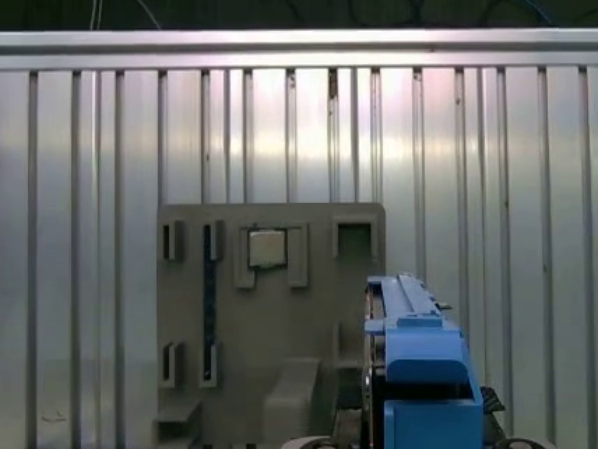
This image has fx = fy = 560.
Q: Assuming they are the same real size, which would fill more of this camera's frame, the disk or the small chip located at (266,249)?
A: the disk
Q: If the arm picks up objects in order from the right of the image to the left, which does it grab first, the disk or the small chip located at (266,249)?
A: the disk
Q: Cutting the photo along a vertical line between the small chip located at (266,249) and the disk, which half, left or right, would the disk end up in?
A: right
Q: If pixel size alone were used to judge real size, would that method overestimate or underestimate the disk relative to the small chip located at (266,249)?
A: overestimate
